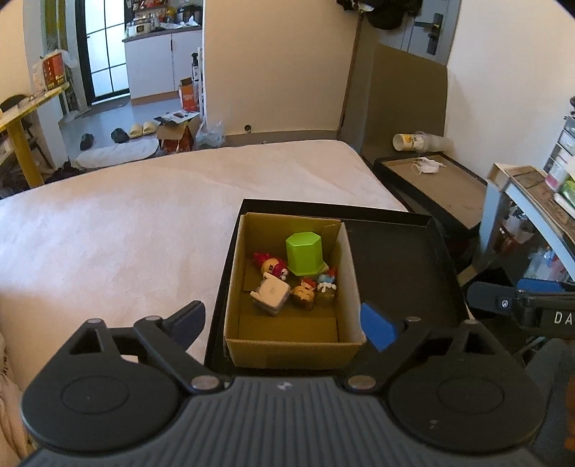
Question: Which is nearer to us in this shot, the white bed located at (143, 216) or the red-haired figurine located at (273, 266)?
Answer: The red-haired figurine

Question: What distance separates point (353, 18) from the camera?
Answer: ~115.0 centimeters

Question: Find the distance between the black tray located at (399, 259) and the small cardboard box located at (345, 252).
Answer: ~17.2 centimeters

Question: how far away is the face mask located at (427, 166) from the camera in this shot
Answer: ~76.4 centimeters

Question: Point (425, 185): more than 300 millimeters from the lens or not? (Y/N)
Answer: Y

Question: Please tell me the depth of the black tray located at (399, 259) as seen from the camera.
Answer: ~46.7 centimeters

